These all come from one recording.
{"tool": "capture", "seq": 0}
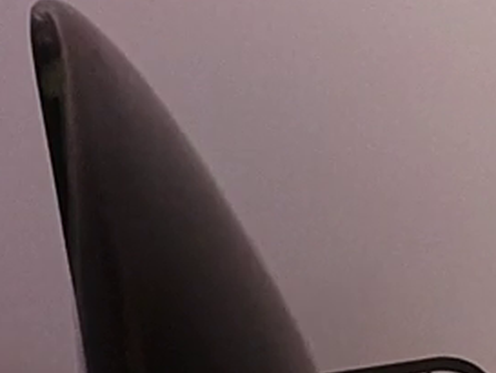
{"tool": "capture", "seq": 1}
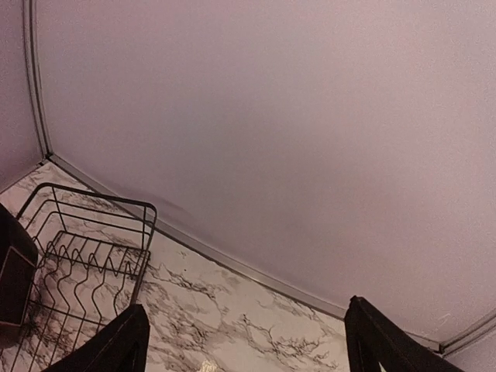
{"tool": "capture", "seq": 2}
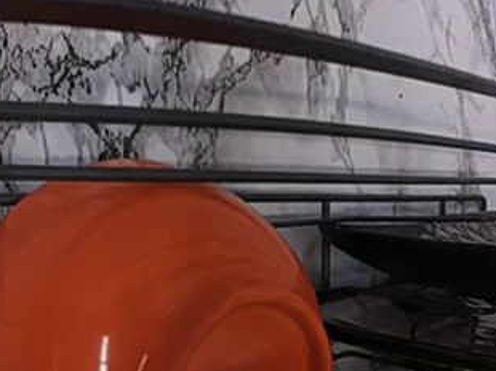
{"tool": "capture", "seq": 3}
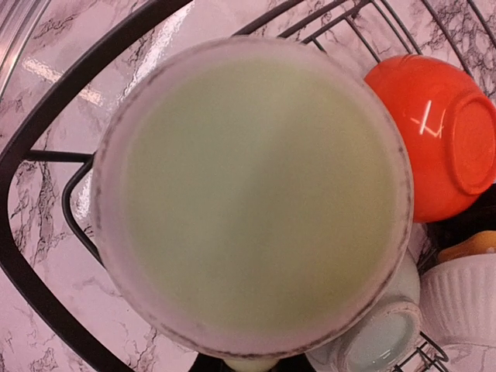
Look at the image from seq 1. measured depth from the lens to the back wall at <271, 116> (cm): 34.9
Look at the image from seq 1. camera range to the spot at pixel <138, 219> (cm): 54.3
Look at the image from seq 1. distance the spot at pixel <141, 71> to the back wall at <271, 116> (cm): 23.2
